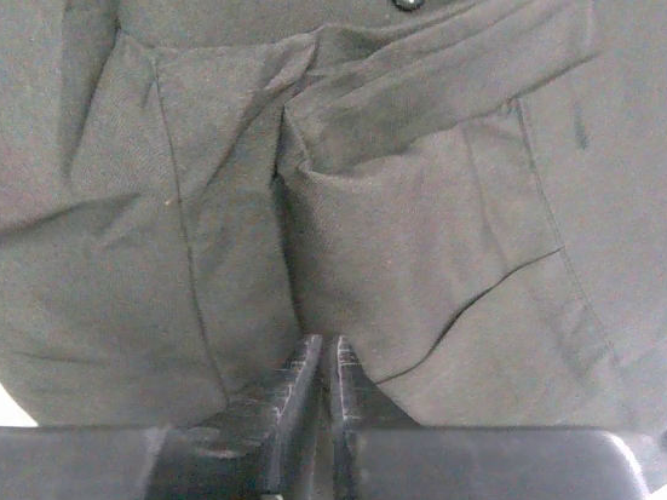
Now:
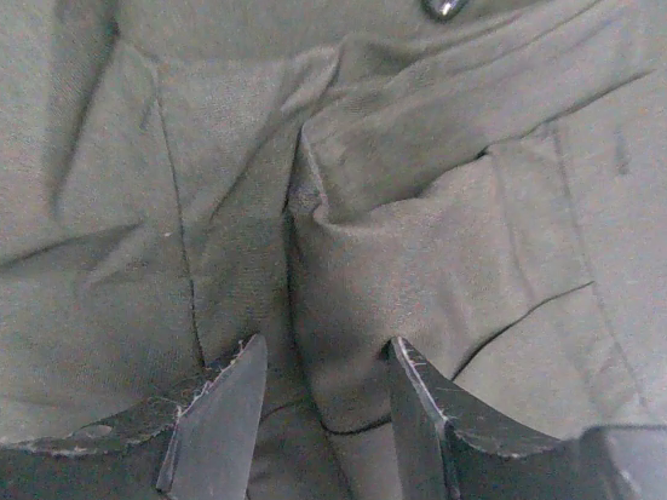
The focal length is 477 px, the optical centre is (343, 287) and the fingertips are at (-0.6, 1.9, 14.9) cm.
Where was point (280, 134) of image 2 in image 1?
[265, 114]
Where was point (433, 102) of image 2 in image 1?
[404, 82]
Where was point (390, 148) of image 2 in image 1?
[366, 125]
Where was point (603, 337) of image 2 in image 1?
[574, 300]
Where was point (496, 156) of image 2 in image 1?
[465, 130]
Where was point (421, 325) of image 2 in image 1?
[406, 287]
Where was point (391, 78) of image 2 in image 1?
[364, 59]
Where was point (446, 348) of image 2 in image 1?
[428, 310]
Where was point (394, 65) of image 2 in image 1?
[366, 49]
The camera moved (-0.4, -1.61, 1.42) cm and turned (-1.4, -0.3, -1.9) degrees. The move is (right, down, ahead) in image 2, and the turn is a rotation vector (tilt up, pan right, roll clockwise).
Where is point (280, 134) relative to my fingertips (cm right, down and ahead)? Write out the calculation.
Match in image 1: (265, 114)
Lens distortion: small
With the camera's turn undone = (265, 114) rotated by (1.4, 0.3, 1.9) degrees = (273, 98)
Shift in y = 98 - 134 = -36 px
Pixels from centre = 98 - 287 = -189 px
Depth = (focal length · move down - pixels from centre · move ahead) / shift = (477 · (-1.61) - (-189) · 1.42) / (-36) = (-767.97 - (-268.38)) / (-36) = -499.59 / (-36) = 13.9 cm
Right of the camera = (x - centre x) · depth / focal length = (280 - 343) · 13.9 / 477 = -1.8 cm
Down from the camera = (y - centre y) · depth / focal length = (134 - 287) · 13.9 / 477 = -4.5 cm
From the fingertips = (right, down, depth) - fingertips = (-1.8, -4.5, 13.9) - (-0.6, 1.9, 14.9) = (-1.2, -6.4, -1.0) cm
Between the fingers? no
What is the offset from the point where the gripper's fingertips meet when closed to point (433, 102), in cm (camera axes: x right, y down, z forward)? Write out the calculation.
Match in image 1: (404, 82)
Lens distortion: small
With the camera's turn undone = (404, 82) rotated by (1.4, 0.3, 1.9) degrees = (414, 70)
Shift in y = 70 - 102 = -32 px
Pixels from centre = 70 - 287 = -217 px
Depth = (focal length · move down - pixels from centre · move ahead) / shift = (477 · (-1.61) - (-217) · 1.42) / (-32) = (-767.97 - (-308.14)) / (-32) = -459.83 / (-32) = 14.4 cm
Right of the camera = (x - centre x) · depth / focal length = (433 - 343) · 14.4 / 477 = 2.7 cm
Down from the camera = (y - centre y) · depth / focal length = (102 - 287) · 14.4 / 477 = -5.6 cm
From the fingertips = (right, down, depth) - fingertips = (2.7, -5.6, 14.4) - (-0.6, 1.9, 14.9) = (3.3, -7.5, -0.5) cm
Between the fingers? no
